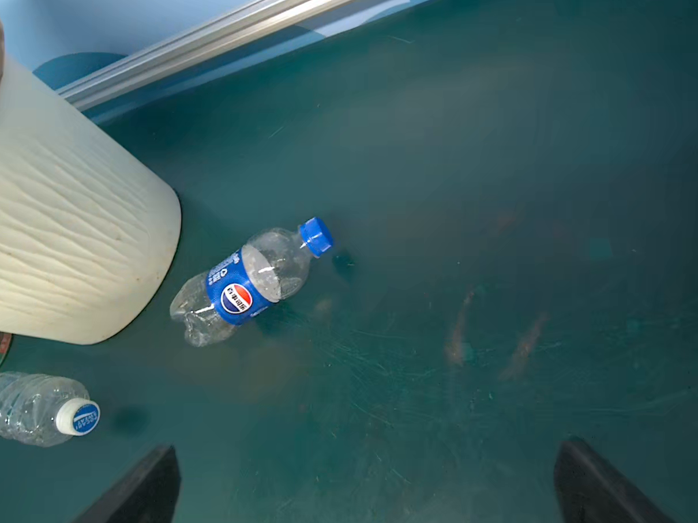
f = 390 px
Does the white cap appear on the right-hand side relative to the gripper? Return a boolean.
false

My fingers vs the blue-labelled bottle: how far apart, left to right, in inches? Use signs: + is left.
3.7

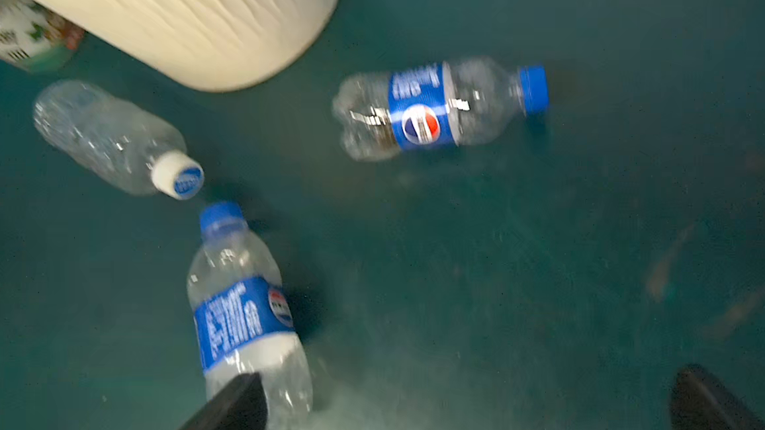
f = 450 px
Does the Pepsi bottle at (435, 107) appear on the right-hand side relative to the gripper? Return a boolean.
false

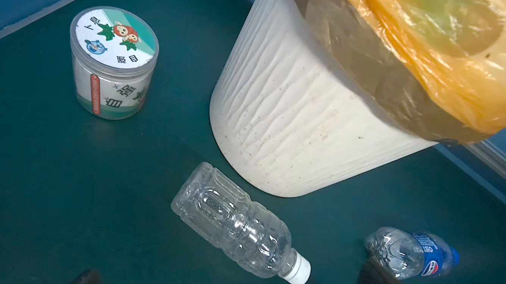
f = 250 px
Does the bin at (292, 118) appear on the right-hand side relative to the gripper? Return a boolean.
true

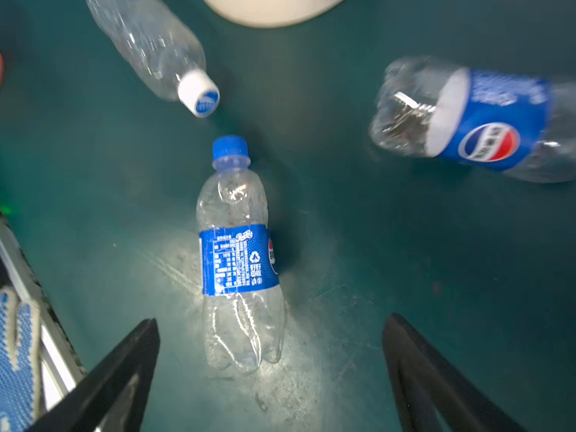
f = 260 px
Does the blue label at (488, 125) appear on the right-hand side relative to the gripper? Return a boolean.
true

